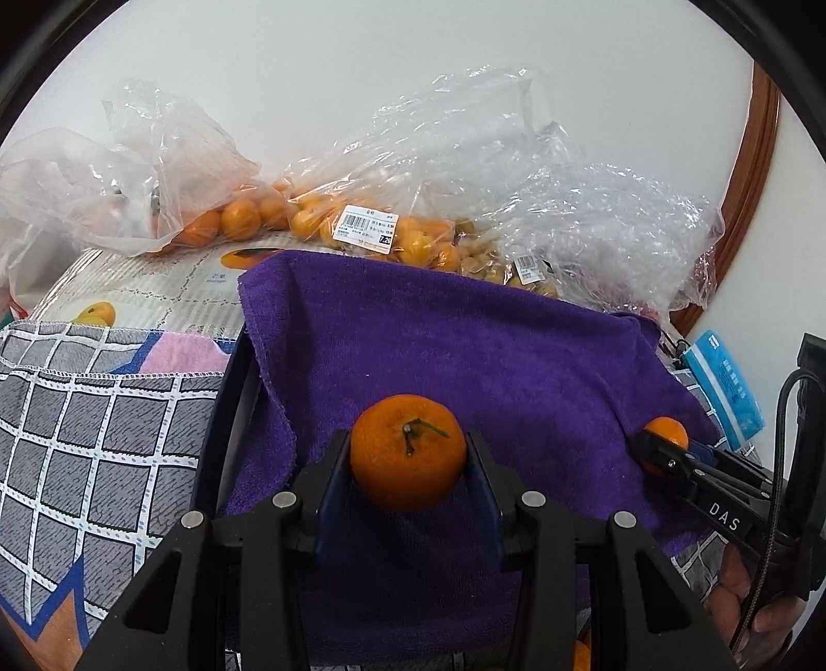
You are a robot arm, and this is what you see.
Input: The large orange near <408, 452>: which way does the purple towel near <555, 381> have to move to get there, right or left?
Output: Left
Input: Would the large orange near <408, 452> be narrow enough to fit between fingers spread 5 centimetres apart?
Output: Yes
Input: When the large orange near <408, 452> is the comparison point, does the purple towel near <555, 381> sit farther from the camera or closer to it?
Output: Farther
